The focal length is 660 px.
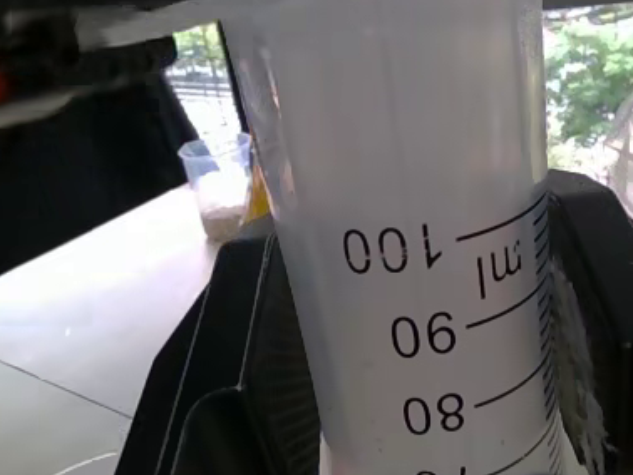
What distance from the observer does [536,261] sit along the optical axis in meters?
0.08

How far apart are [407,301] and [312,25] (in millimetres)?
31

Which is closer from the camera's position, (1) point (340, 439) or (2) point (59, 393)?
(1) point (340, 439)

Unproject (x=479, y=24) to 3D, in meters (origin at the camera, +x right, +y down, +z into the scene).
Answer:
(0.017, -0.022, 0.065)

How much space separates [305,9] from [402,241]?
0.03m

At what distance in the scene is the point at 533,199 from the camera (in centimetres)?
7.4

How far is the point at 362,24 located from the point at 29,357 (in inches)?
20.13

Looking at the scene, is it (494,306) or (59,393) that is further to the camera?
(59,393)

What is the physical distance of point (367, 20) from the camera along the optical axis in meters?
0.06

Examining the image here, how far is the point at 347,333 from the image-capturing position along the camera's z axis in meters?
0.08

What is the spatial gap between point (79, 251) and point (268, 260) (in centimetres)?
64.0

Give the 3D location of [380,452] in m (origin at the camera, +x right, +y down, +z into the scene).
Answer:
(0.008, 0.026, 0.083)

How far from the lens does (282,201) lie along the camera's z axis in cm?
7.9

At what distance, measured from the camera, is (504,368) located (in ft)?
0.26

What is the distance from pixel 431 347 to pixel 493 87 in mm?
30

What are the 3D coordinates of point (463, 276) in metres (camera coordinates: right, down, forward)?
(0.016, 0.004, 0.072)

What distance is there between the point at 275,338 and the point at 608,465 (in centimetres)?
3.7

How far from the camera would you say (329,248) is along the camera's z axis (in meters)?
0.07

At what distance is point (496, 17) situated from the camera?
0.217ft

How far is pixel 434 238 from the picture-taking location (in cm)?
7.0
